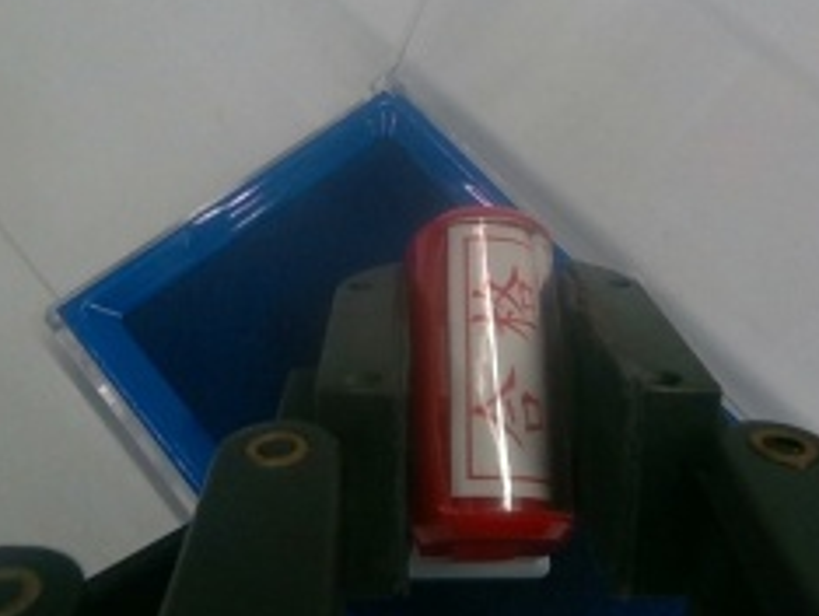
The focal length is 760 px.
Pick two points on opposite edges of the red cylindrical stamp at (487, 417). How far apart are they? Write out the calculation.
Real size ≈ 4.5 cm
Opposite edges: (480, 207), (492, 557)
Size in pixels = √((492 - 480)² + (557 - 207)²) = 350 px
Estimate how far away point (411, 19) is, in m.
0.197
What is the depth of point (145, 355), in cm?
13.8
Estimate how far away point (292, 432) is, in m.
0.073
